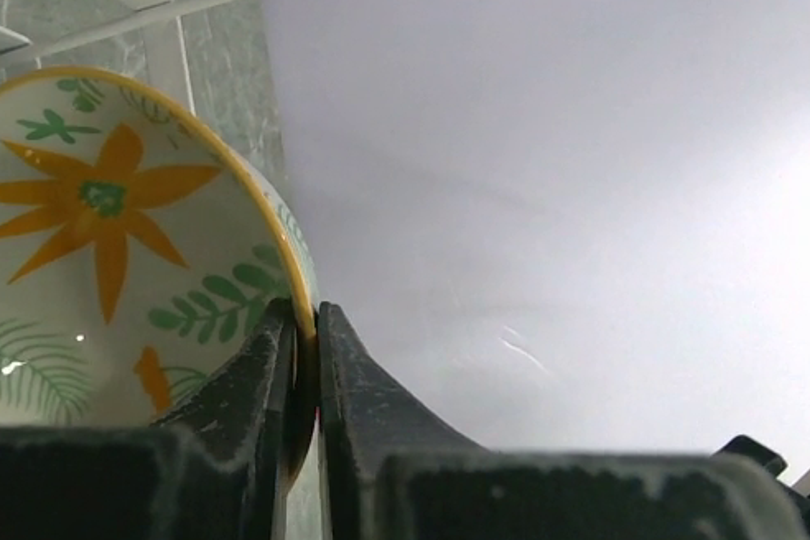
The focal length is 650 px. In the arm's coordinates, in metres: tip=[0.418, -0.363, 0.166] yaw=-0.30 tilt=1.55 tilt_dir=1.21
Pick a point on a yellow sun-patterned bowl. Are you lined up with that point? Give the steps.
Yellow sun-patterned bowl: pixel (107, 251)
Where the gripper would land if lowered vertically: (13, 371)
Error right in the image: about -0.009 m (measured parallel to the ground, though from here the point appears right of the landing spot)
Error up in the image: about 0.026 m
Image right, in the arm's axes = (cos(yaw), sin(yaw)) = (cos(-0.30), sin(-0.30)) = (0.955, -0.296)
Image up, in the arm's axes = (-sin(yaw), cos(yaw)) = (0.296, 0.955)
Move = error right * image right + error up * image up = -0.009 * (0.955, -0.296) + 0.026 * (0.296, 0.955) = (-0.001, 0.027) m
Goal = tip + move = (0.418, -0.363) + (-0.001, 0.027) = (0.417, -0.336) m
Distance to move = sqrt((-0.001)^2 + 0.027^2) = 0.027 m
Lined up (within 0.02 m)? 0.027 >= 0.02, so no
